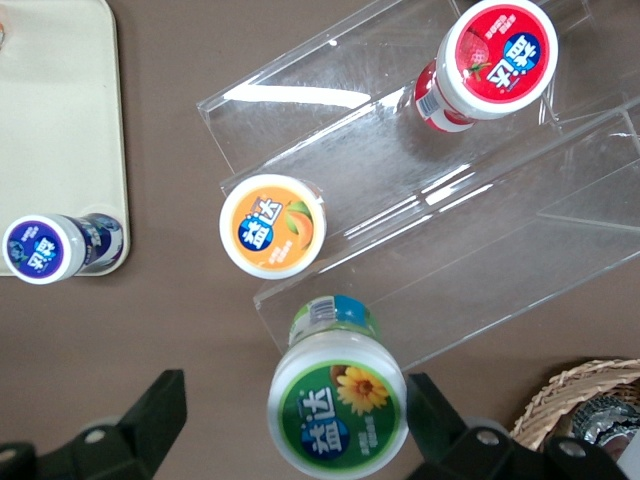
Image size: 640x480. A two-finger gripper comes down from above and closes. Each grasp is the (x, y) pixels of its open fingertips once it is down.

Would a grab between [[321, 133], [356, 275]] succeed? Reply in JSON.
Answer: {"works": false, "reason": "slips"}

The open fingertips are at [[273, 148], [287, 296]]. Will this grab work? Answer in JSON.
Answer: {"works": true}

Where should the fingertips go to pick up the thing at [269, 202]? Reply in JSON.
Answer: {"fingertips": [[252, 162], [306, 282]]}

